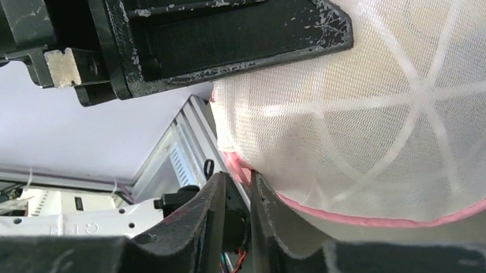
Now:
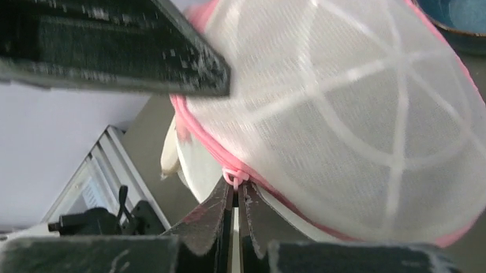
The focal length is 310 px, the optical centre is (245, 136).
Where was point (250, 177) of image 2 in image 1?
moved
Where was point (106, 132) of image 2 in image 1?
[189, 100]
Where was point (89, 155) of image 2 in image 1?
[174, 121]
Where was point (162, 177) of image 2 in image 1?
hidden
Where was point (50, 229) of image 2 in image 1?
[155, 207]
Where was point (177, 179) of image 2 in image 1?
hidden
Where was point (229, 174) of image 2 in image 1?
moved
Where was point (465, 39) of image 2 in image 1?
out of view
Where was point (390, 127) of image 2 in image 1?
out of view
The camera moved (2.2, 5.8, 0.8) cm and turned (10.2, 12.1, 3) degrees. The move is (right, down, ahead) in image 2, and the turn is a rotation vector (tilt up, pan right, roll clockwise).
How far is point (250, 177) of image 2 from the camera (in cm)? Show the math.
Same point in image 1: it moved, so can't triangulate
Depth ≈ 12.2 cm
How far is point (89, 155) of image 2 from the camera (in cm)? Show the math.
Same point in image 1: (174, 121)
Lens distortion: small
Corrected for the turn = (174, 121) rotated by (-10.2, -12.1, -3) degrees = (100, 183)
Shift in y = 183 - 155 = 28 px
Pixels from centre = 183 - 136 = 47 px
Depth = (focal length · move down - pixels from centre · move ahead) / shift = (310 · 5.8 - 47 · 0.8) / 28 = (1798 - 37.6) / 28 = 1760.4 / 28 = 62.9 cm
